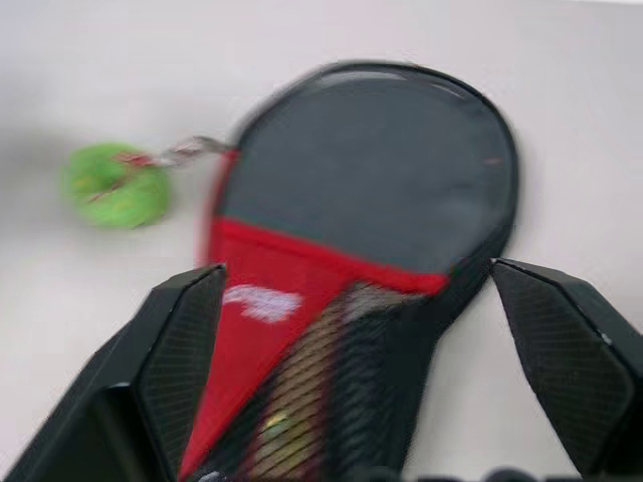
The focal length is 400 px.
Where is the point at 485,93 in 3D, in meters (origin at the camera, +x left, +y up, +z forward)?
(-0.122, 0.106, 0.285)

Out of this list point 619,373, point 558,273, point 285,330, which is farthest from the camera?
point 285,330

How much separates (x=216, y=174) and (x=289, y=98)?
8.1cm

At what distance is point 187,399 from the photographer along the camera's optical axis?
76 millimetres

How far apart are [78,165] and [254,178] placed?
11.4 cm

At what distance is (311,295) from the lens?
0.681 feet

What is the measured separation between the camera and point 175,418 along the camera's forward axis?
0.069m

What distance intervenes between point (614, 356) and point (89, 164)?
0.283 meters

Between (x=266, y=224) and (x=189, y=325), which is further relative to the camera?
(x=266, y=224)

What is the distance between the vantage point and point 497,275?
102mm

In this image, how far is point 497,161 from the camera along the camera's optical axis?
0.251 m

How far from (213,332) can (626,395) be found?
8.0 cm

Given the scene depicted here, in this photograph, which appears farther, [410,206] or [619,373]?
[410,206]

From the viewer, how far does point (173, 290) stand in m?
0.076

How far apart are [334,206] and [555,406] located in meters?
0.180

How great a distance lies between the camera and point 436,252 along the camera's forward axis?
0.223 metres

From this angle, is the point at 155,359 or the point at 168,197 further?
the point at 168,197

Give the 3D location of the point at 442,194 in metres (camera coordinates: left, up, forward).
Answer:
(-0.076, 0.028, 0.242)

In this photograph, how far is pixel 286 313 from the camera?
203 mm

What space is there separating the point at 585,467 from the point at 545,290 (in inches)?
1.23

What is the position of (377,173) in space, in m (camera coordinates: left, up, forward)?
(-0.038, 0.043, 0.254)

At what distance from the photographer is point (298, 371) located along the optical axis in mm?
187

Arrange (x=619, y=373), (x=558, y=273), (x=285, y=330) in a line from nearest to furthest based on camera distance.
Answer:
1. (x=619, y=373)
2. (x=558, y=273)
3. (x=285, y=330)
